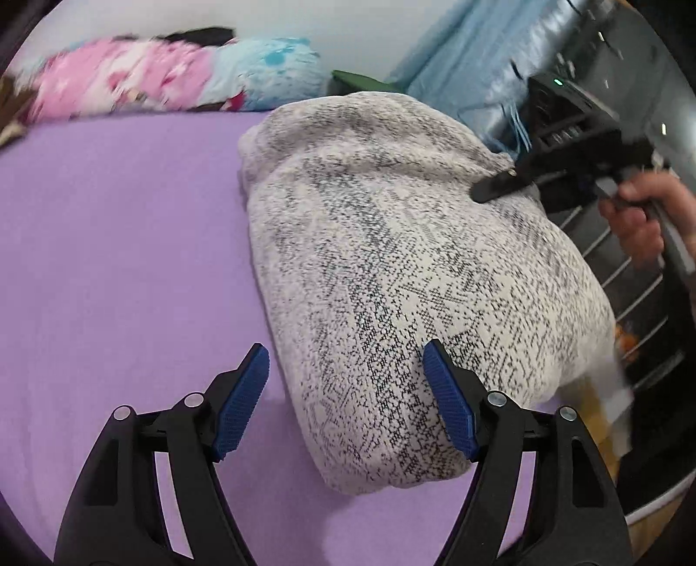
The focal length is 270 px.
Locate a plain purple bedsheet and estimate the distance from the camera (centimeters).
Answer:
(122, 244), 20.9 centimeters

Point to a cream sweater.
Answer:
[405, 270]

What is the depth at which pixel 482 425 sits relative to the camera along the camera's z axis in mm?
65

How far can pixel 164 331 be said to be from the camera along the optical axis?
189 mm

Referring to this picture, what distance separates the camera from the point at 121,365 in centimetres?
15.1

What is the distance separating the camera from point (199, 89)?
0.46 metres

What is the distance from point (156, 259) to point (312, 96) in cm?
66.1

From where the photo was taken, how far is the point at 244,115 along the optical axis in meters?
0.54

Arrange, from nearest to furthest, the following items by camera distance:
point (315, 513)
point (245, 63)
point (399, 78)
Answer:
point (315, 513) < point (245, 63) < point (399, 78)

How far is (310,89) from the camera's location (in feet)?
1.99

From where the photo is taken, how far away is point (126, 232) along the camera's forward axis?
0.22 meters

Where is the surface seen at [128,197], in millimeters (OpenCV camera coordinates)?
(-297, -123, 271)

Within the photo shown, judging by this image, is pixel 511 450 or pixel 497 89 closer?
pixel 511 450

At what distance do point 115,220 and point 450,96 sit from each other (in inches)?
43.54

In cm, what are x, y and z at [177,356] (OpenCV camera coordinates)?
(-13.4, 5.7, 18.4)

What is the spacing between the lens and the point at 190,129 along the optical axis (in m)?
0.43

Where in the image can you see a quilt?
(144, 87)

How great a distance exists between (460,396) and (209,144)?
540 mm

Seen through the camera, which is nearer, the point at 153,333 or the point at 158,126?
the point at 153,333

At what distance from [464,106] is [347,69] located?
52.5 cm
